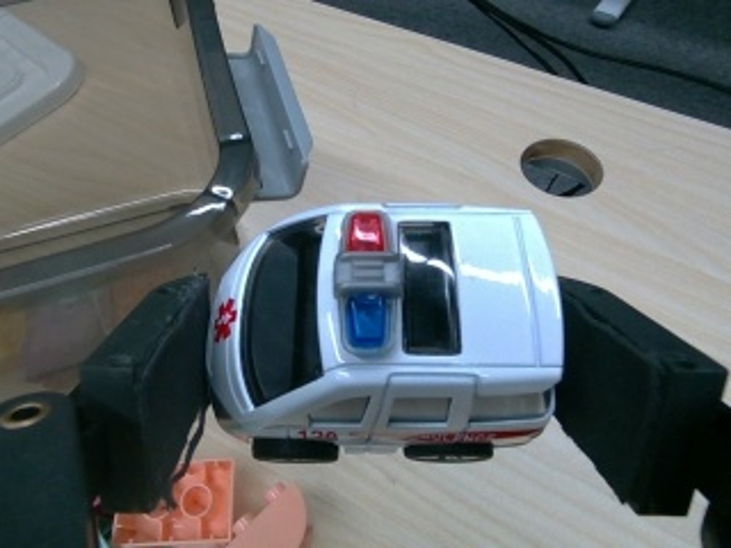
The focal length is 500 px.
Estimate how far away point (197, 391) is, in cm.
8.4
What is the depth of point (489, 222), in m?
0.085
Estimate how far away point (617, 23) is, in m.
1.403
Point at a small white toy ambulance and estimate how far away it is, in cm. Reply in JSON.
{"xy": [387, 332], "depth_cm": 7.5}
